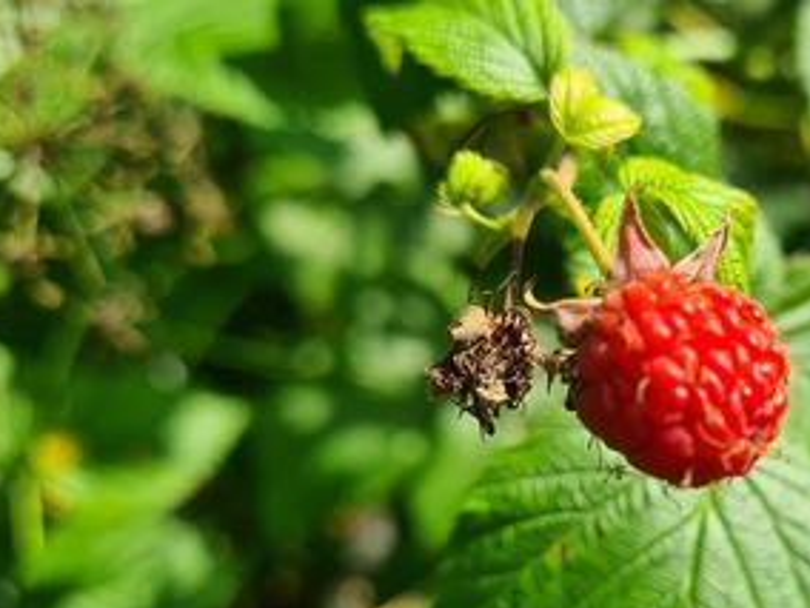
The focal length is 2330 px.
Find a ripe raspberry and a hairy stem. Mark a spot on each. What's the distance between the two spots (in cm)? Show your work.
Ripe raspberry: pixel (674, 363), depth ≈ 17.7 cm
Hairy stem: pixel (577, 218), depth ≈ 18.6 cm
Gap across the image ≈ 1.4 cm
Depth gap = 18.6 - 17.7 = 0.9 cm
Total distance = sqrt(gap across the image^2 + depth gap^2) = sqrt(1.4^2 + 0.9^2) = 1.7 cm
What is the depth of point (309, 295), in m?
0.306
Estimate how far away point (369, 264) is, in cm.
30.9
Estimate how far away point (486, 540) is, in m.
0.208
